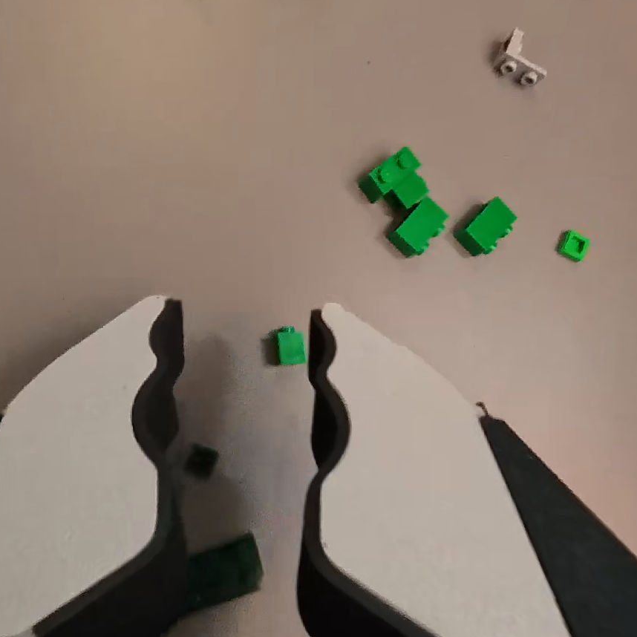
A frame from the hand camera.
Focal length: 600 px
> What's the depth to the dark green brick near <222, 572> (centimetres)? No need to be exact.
16 centimetres
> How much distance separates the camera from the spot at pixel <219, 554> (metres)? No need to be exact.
0.16 metres
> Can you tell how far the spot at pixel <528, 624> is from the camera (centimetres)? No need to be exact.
7 centimetres
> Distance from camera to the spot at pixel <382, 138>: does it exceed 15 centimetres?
yes
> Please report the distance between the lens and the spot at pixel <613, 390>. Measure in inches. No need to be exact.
8 inches
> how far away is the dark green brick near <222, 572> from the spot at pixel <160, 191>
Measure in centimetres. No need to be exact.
11 centimetres
